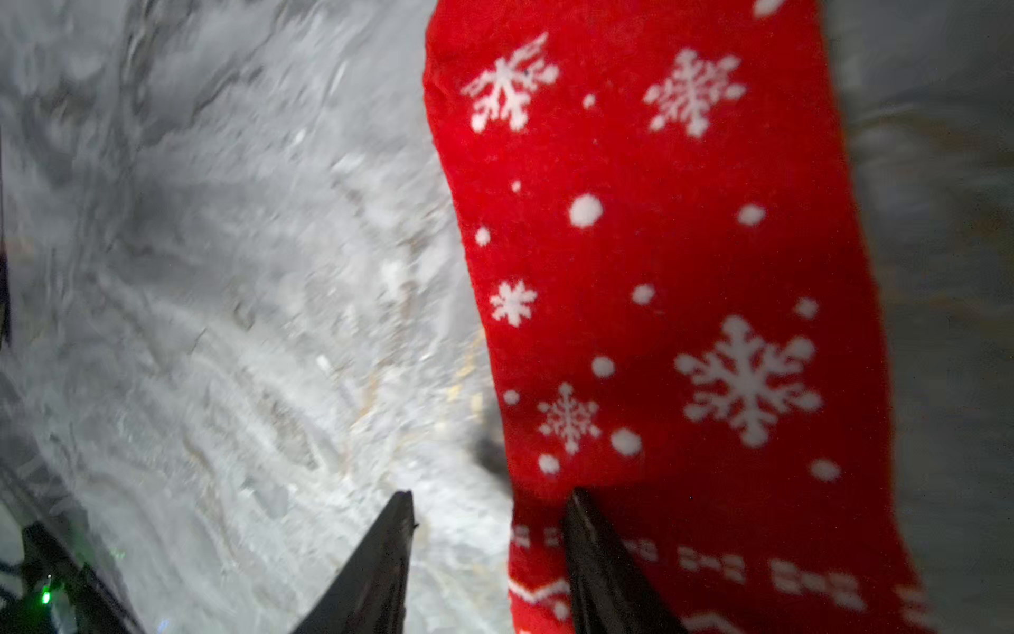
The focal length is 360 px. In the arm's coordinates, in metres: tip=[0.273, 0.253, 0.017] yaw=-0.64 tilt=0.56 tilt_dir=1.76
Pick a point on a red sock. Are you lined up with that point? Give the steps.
Red sock: at (639, 135)
Where the gripper would land: (505, 501)
Offset right in the picture: about 0.032 m
Offset up in the picture: about 0.088 m
Picture right, in the arm's axes = (cos(yaw), sin(yaw)) = (cos(-0.64), sin(-0.64)) = (0.802, -0.597)
Picture up, in the arm's axes = (-sin(yaw), cos(yaw)) = (0.597, 0.802)
Move = offset right * picture right + offset up * picture up = 0.032 * (0.802, -0.597) + 0.088 * (0.597, 0.802) = (0.078, 0.051) m
New position = tip + move = (0.273, 0.253) + (0.078, 0.051) = (0.351, 0.304) m
Length of the move = sqrt(0.078^2 + 0.051^2) = 0.093 m
Lined up (within 0.02 m)? 0.093 >= 0.02, so no
